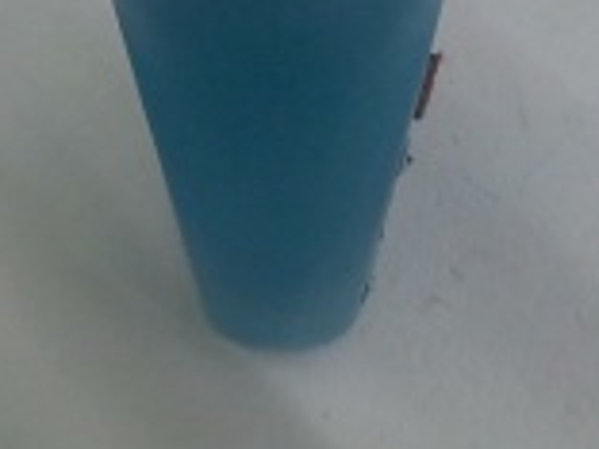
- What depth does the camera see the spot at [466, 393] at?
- 8.5 inches
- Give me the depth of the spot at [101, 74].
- 9.7 inches
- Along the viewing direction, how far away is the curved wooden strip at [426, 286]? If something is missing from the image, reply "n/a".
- n/a
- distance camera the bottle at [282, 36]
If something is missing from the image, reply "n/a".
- 3.4 inches
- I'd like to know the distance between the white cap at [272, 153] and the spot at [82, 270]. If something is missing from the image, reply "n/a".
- n/a
